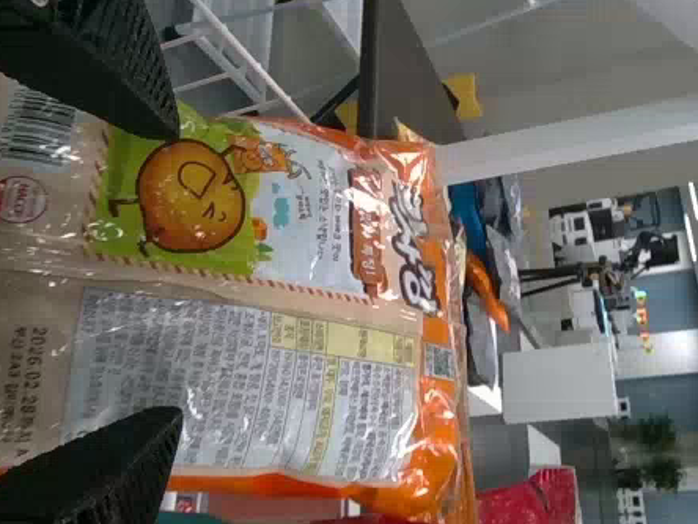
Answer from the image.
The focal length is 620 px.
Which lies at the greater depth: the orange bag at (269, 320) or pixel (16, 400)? The orange bag at (269, 320) is farther.
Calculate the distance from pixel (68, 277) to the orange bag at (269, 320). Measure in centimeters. Estimated: 5.9 centimeters.
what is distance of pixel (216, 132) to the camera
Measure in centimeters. Its depth is about 21.1 centimeters.
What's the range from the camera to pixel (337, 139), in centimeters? Pixel (337, 139) sits about 25.3 centimeters away.
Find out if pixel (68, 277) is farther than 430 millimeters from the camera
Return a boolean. false
